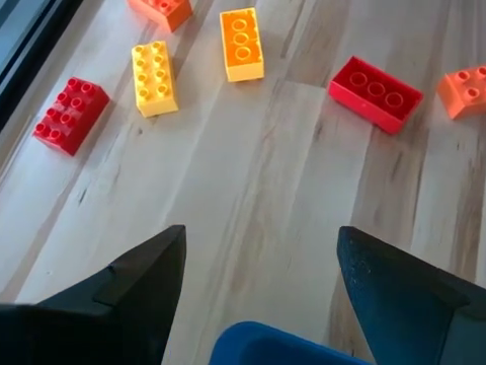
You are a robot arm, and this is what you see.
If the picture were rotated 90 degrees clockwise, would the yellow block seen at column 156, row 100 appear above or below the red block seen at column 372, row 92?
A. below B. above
B
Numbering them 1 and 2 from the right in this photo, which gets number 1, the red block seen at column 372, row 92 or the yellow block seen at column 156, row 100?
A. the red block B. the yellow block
A
